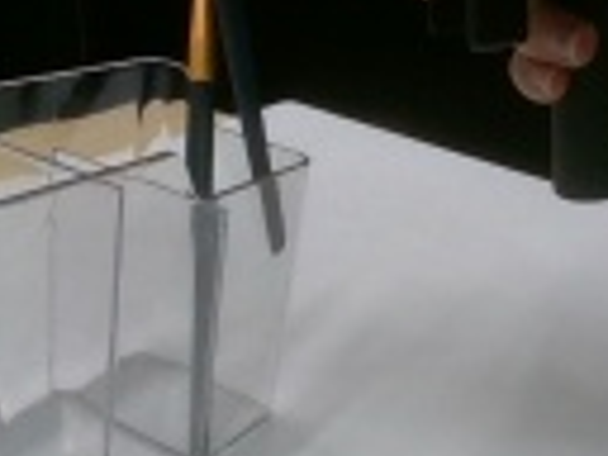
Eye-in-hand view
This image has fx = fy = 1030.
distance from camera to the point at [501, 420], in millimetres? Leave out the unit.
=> 346
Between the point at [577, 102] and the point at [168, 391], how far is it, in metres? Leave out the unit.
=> 0.151
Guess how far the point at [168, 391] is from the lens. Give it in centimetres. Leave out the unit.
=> 26.7
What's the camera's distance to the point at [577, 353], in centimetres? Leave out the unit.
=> 39.9
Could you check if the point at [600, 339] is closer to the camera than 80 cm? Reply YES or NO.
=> YES
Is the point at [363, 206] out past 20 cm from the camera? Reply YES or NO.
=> YES
